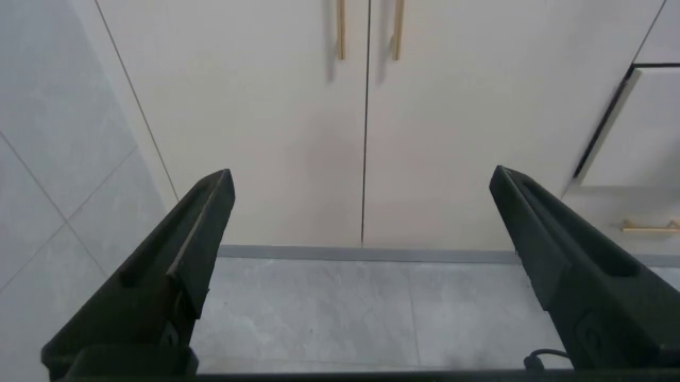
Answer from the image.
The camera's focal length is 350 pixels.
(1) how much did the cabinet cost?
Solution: can't tell from the photo
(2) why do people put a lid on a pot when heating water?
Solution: a lid keeps the heat in so the water boils faster.
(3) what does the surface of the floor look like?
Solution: it's grey tile with faint, cloudy mottling and thin seams.
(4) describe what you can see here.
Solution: two black gripper fingers reach in from the lower left and right, in front of a pale cabinet with closed doors and slim gold-coloured handles. the floor is grey tile, and there's a grey tiled surface on the left. on the right there's part of another white unit with a gold-coloured handle, and a bit of black cable shows near the bottom.
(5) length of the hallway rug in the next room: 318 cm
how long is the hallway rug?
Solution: the hallway rug is 318 cm long.
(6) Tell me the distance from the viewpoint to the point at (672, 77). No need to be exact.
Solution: 22 in
